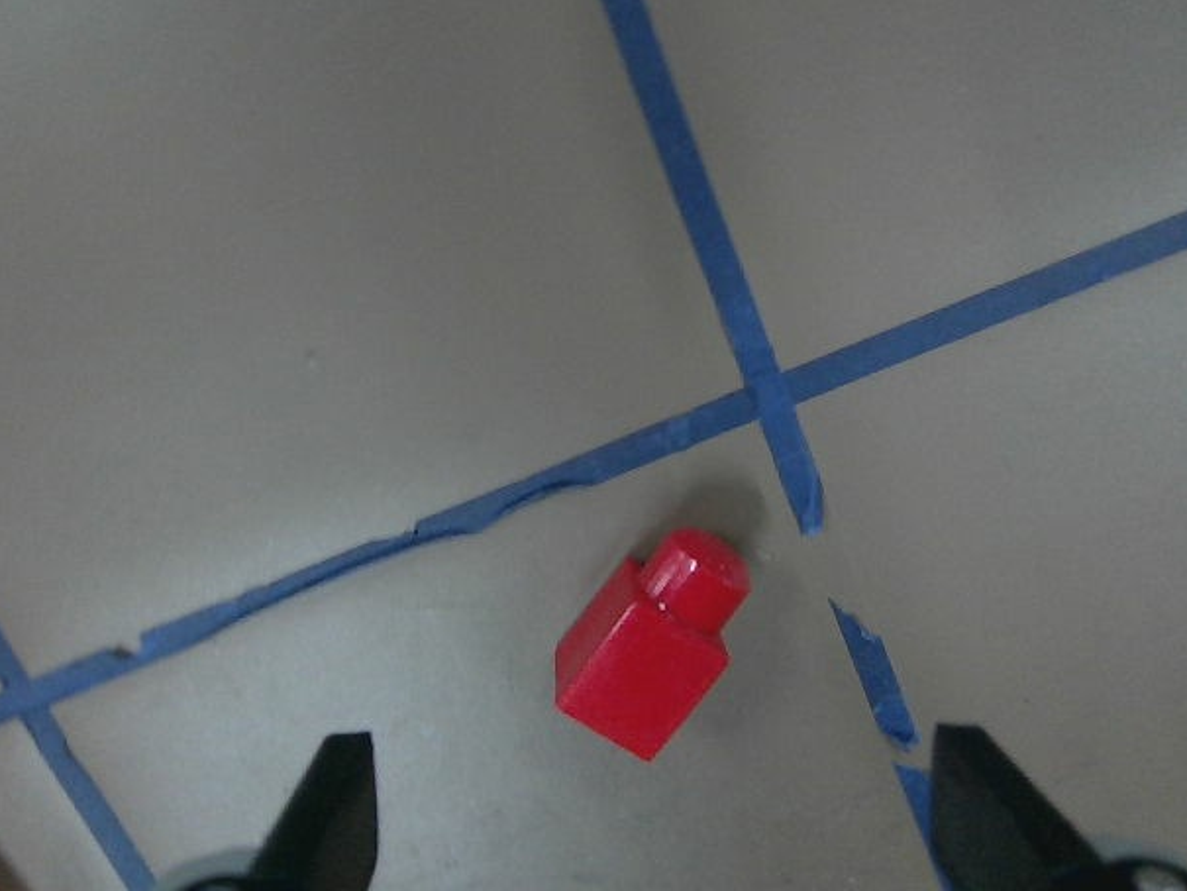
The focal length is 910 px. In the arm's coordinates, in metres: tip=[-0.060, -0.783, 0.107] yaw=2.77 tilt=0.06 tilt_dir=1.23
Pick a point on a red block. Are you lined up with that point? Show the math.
Red block: pixel (640, 656)
Going straight down, the gripper lands at: (625, 587)
Offset right in the image ~ 0.003 m
Offset up in the image ~ -0.016 m
Image right, in the arm's axes = (cos(yaw), sin(yaw)) = (cos(2.77), sin(2.77)) = (-0.932, 0.363)
Image up, in the arm's axes = (-sin(yaw), cos(yaw)) = (-0.363, -0.932)
Move = offset right * image right + offset up * image up = 0.003 * (-0.932, 0.363) + (-0.016) * (-0.363, -0.932) = (0.003, 0.016) m
New position = tip + move = (-0.060, -0.783) + (0.003, 0.016) = (-0.057, -0.767) m
Distance to move = sqrt(0.003**2 + 0.016**2) = 0.016 m
Lined up (within 0.02 m)? 0.016 < 0.02, so yes
